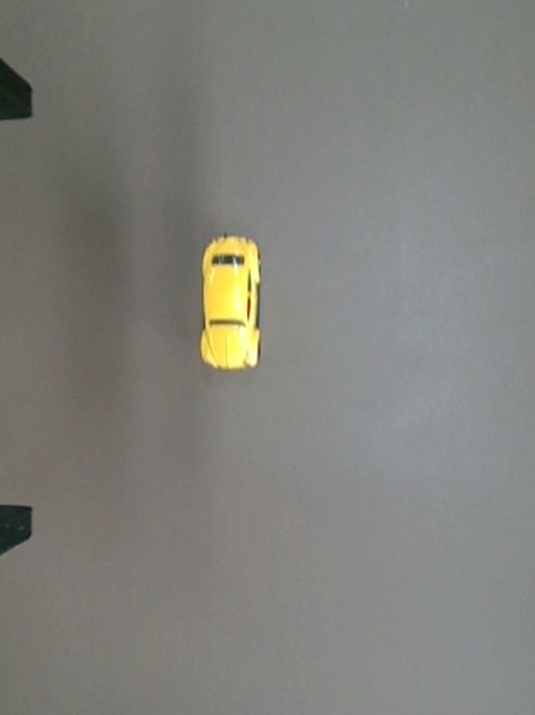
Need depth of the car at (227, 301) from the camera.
516mm
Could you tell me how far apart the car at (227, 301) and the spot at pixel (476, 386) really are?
214mm
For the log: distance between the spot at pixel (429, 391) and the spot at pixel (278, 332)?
134mm
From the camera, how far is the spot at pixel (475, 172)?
524mm
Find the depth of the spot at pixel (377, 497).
547mm
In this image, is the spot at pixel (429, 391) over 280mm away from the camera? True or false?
True
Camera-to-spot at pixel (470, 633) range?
546mm
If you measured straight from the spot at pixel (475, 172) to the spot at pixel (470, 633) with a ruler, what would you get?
382mm
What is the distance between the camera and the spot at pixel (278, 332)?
547mm
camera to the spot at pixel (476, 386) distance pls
534mm
